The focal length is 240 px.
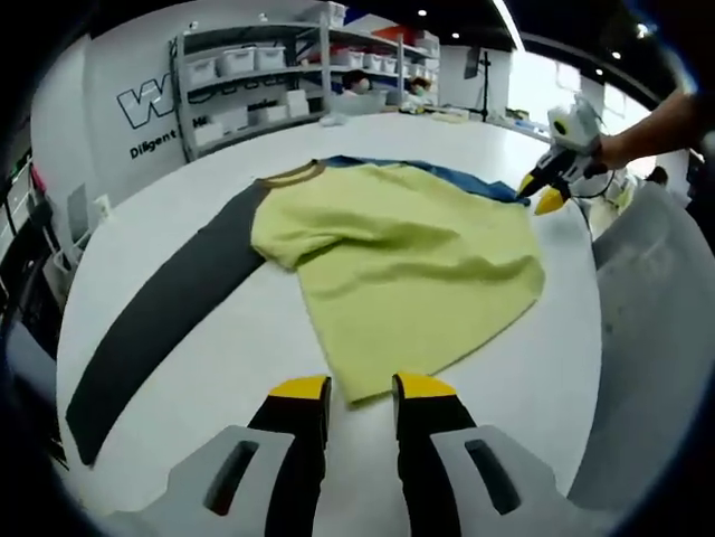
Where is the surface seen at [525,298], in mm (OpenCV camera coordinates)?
(145, 27, 173)

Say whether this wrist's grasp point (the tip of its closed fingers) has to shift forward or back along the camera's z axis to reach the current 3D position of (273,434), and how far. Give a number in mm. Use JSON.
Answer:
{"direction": "back", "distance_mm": 66}

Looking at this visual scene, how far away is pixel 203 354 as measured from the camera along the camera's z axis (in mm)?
142

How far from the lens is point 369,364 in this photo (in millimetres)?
140

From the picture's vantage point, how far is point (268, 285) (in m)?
0.20

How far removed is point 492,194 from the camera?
31.8 centimetres

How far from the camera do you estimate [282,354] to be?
14.8 cm

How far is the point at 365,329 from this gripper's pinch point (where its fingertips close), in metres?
0.04

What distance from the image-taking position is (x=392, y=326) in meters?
0.16

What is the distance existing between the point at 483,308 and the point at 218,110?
110.97 inches

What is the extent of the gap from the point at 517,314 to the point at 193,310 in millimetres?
276

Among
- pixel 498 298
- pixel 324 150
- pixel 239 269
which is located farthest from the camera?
pixel 324 150

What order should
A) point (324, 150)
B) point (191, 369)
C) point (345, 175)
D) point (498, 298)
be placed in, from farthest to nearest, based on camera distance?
1. point (324, 150)
2. point (345, 175)
3. point (498, 298)
4. point (191, 369)

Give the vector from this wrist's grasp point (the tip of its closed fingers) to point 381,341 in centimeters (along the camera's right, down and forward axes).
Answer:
(1.5, -0.1, 2.8)

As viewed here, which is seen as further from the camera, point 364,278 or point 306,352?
point 364,278

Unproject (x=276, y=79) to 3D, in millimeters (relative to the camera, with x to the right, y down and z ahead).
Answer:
(-1024, -2241, 2041)

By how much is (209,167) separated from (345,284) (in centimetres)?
66.4

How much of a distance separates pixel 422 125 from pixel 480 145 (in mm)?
372

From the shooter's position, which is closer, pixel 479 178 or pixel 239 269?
pixel 239 269

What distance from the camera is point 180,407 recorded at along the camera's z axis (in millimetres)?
106

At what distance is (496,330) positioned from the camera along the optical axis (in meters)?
0.15

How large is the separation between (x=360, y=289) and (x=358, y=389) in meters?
0.08

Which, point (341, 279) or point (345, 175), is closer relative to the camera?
point (341, 279)

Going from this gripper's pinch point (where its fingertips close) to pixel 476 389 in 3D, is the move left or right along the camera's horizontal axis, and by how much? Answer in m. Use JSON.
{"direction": "right", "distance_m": 0.075}

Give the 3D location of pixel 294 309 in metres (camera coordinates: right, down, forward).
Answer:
(-0.053, 0.032, 0.177)

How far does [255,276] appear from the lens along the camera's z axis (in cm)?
20.5

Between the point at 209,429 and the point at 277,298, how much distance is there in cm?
11.8
